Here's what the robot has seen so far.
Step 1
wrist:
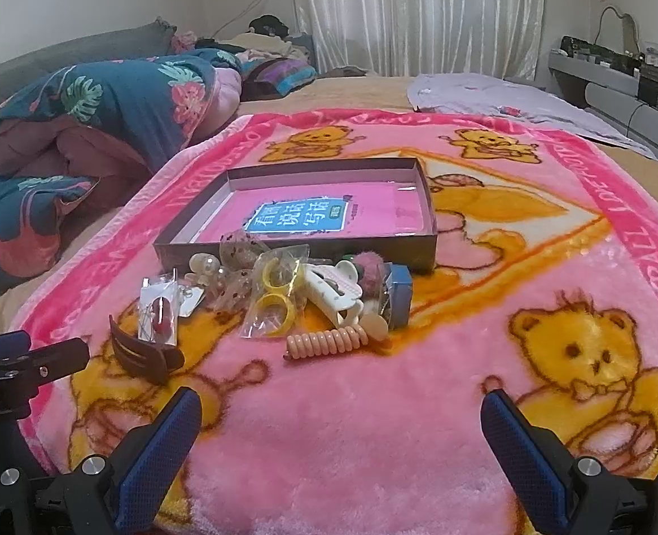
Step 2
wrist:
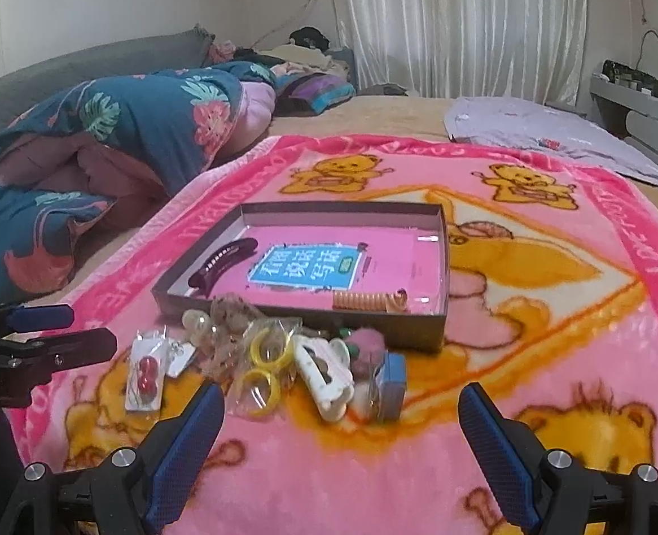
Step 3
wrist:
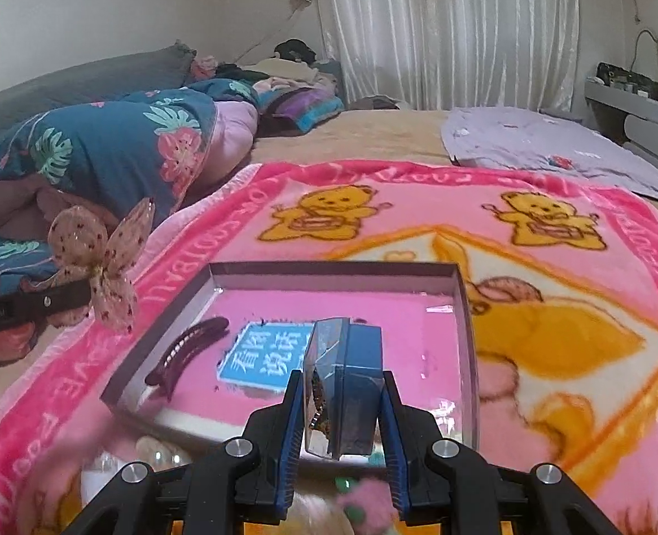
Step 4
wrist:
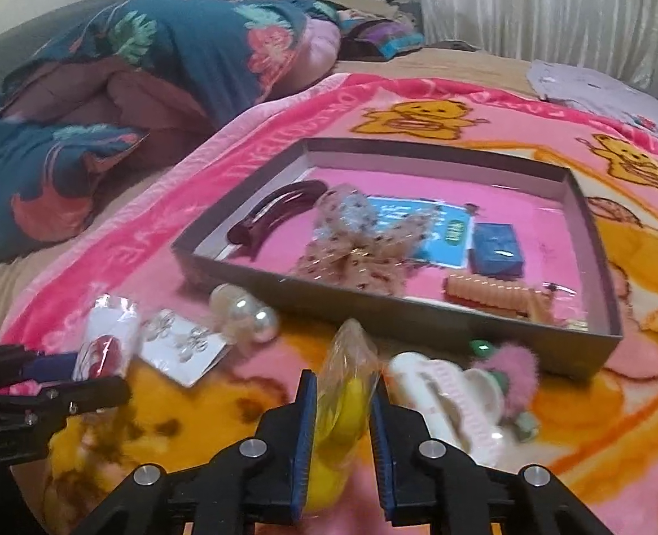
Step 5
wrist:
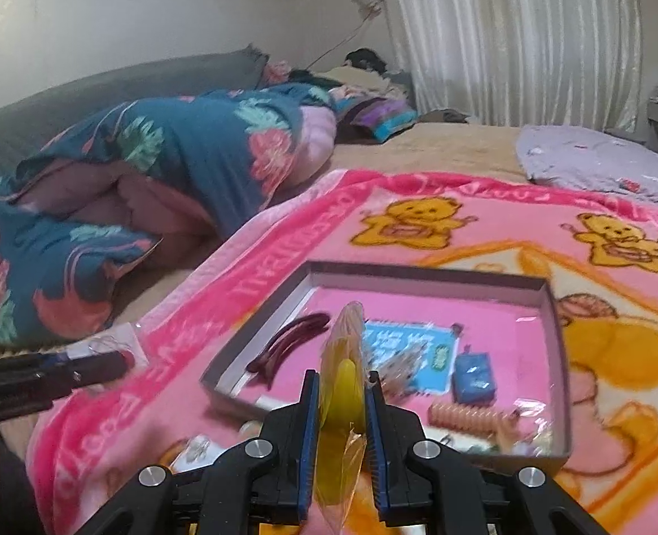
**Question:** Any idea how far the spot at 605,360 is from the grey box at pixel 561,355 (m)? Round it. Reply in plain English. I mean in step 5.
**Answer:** Straight line: 0.08 meters.

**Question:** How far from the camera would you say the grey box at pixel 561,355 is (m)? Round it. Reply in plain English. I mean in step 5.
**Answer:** Estimated at 0.24 meters.

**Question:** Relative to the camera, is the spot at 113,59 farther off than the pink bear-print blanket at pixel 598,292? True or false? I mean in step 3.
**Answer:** True.

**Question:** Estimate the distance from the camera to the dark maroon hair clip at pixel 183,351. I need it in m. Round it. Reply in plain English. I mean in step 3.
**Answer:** About 0.31 meters.

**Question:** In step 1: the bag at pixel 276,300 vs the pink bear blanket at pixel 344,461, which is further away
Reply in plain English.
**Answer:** The bag, I'd say.

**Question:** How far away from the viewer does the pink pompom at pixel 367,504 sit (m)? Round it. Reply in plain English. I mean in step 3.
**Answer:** The depth is 0.17 meters.

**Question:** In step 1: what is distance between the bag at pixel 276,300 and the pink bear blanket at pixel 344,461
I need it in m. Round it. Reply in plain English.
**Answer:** They're about 0.14 meters apart.

